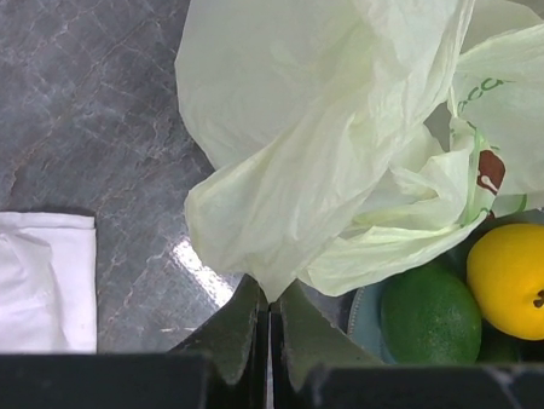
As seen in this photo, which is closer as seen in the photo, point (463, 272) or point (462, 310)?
point (462, 310)

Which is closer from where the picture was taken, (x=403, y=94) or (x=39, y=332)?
(x=403, y=94)

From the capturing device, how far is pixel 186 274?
1.163ft

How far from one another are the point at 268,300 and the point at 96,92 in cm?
27.1

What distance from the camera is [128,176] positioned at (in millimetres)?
342

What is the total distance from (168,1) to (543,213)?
313 mm

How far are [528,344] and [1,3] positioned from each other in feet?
1.45

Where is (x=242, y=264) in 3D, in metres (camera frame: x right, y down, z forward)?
(-0.008, 0.016, 0.125)

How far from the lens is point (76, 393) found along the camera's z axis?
0.03 m

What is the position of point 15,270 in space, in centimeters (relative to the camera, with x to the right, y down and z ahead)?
(-17.2, 4.4, 31.7)

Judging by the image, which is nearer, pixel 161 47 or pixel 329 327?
pixel 329 327

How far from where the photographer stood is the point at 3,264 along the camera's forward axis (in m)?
0.32

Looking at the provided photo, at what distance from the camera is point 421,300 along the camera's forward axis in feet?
1.01

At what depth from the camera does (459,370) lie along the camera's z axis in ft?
0.11

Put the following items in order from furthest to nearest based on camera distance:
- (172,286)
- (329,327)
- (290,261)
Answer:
(172,286) > (290,261) > (329,327)

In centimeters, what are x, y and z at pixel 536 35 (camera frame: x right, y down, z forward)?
(11.6, -7.4, 20.6)

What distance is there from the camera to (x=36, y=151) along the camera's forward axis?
33.5 centimetres

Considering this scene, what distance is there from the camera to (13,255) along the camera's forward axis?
1.046ft

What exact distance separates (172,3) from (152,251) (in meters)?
0.18

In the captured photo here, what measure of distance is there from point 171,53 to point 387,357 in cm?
27.2

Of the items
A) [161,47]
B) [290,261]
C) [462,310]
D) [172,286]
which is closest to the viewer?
[290,261]

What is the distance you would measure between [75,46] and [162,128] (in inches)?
3.17

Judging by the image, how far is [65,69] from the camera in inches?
12.96
